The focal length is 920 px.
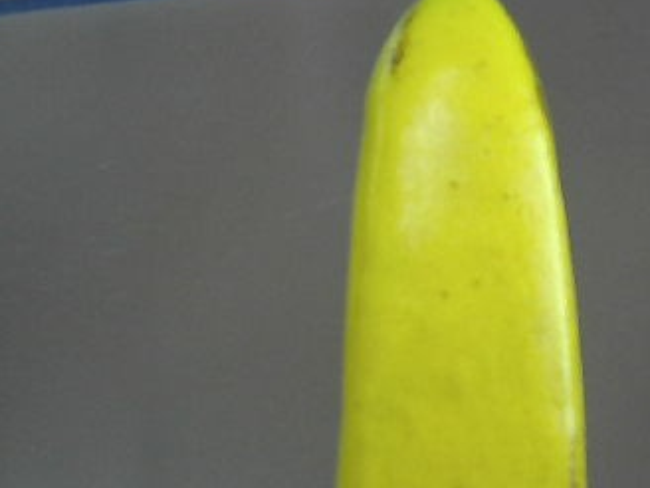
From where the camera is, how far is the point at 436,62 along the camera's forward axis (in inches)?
5.35

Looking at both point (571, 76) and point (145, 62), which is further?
point (145, 62)

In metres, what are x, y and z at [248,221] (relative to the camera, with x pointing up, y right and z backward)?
(0.012, -0.039, -0.470)

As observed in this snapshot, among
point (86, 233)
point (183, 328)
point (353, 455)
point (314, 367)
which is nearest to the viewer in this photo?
point (353, 455)

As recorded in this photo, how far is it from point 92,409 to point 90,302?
0.198 ft

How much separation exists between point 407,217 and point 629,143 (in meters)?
0.27

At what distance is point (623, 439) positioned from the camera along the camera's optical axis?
376mm

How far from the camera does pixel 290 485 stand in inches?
18.13

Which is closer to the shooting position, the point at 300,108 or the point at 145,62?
the point at 300,108

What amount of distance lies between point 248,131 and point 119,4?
11.6cm

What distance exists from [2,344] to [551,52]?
37.0cm

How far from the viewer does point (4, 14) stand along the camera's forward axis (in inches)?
22.05

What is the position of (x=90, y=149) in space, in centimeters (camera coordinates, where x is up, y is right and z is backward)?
(5.4, -13.3, -52.6)

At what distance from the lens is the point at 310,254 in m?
0.45

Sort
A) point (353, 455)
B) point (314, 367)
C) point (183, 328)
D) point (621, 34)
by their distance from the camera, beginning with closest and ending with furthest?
point (353, 455) < point (621, 34) < point (314, 367) < point (183, 328)

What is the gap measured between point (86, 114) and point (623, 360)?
1.065ft

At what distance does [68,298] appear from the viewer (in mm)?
537

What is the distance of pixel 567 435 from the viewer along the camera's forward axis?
124mm

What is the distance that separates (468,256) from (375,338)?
0.02 m

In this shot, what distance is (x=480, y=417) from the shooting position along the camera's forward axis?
0.12m

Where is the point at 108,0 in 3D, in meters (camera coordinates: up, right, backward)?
(0.137, -0.122, -0.517)

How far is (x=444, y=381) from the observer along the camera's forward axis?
12.4 cm

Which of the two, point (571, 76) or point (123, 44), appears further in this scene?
point (123, 44)
